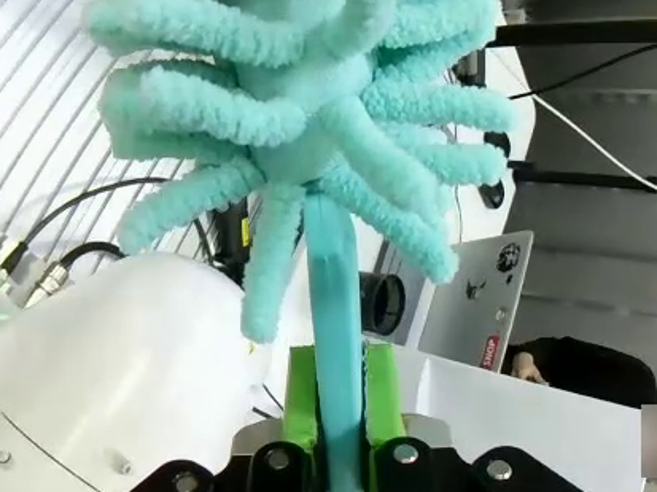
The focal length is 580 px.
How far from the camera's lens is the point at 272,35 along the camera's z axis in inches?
3.52

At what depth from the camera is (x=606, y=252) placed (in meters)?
2.441

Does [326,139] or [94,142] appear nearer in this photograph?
[326,139]

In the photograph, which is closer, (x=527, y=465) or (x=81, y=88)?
(x=527, y=465)

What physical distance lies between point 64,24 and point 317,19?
0.582m

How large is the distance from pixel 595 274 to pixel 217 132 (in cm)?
264.4

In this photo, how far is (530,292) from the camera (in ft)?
8.395

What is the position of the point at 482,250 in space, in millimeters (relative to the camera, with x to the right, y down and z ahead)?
(268, 8, 981)

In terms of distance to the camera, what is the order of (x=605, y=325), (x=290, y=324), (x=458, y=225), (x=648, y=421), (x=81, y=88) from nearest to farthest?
1. (x=81, y=88)
2. (x=290, y=324)
3. (x=458, y=225)
4. (x=648, y=421)
5. (x=605, y=325)

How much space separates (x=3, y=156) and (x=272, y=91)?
1.766 ft

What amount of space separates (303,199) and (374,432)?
0.163 ft

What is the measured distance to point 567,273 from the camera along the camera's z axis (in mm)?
2511

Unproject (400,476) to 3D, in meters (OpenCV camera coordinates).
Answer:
(0.013, 0.043, 0.101)

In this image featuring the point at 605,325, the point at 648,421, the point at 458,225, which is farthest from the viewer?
the point at 605,325

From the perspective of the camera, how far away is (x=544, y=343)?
67.44 inches

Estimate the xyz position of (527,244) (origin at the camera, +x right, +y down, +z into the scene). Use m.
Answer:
(0.321, -0.002, 0.896)

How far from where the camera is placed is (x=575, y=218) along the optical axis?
261.4cm

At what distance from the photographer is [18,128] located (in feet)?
1.737

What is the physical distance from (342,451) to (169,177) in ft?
2.028

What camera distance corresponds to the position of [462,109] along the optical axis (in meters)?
0.110

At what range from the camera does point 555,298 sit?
8.138ft

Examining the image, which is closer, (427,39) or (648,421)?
(427,39)

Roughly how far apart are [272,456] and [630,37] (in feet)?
1.358
